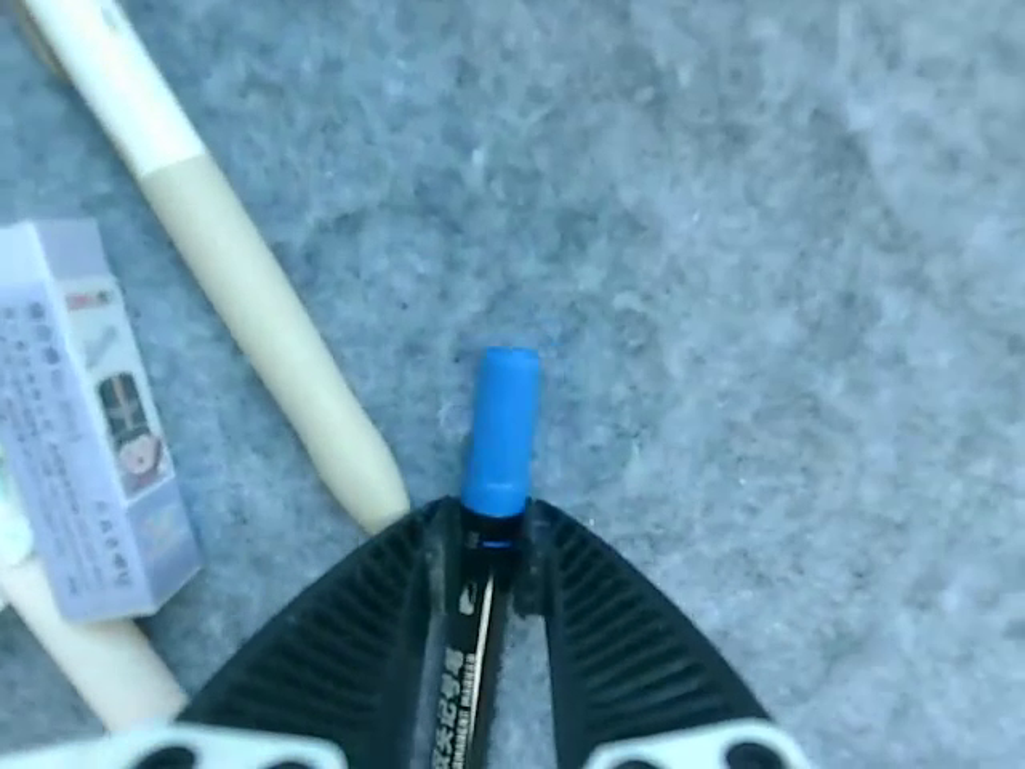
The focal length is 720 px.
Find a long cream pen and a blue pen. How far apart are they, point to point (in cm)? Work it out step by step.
Long cream pen: pixel (242, 273), depth ≈ 10.3 cm
Blue pen: pixel (500, 422), depth ≈ 10.9 cm
Difference in the image plane ≈ 4.2 cm
Depth difference = 10.9 − 10.3 = 0.6 cm
Straight-line distance = √(difference in the image plane² + depth difference²) = √(4.2² + 0.6²) = 4.2 cm
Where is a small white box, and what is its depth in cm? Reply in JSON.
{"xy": [96, 441], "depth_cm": 10.3}
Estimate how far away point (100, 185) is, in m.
0.109
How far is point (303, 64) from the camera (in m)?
0.104
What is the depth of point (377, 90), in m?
0.104
